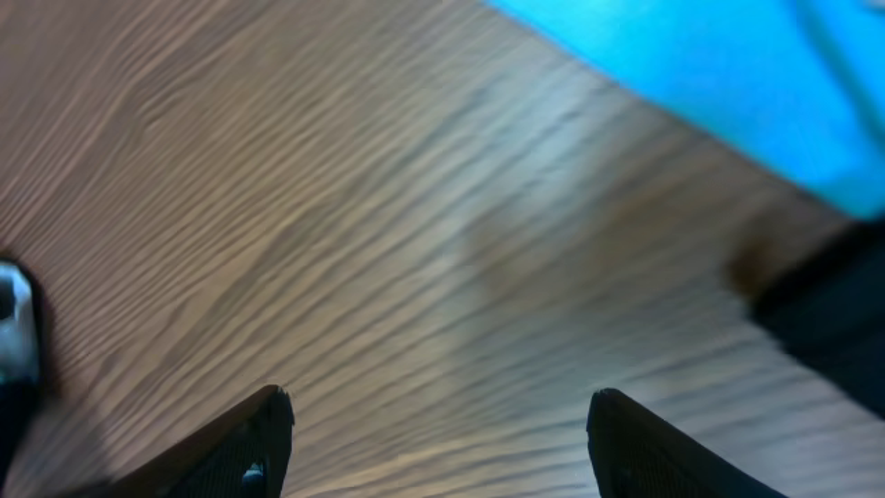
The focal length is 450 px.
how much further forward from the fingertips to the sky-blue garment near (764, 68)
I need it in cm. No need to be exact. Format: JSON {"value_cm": 7}
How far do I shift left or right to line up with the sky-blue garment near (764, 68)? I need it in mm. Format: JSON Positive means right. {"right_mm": 98}
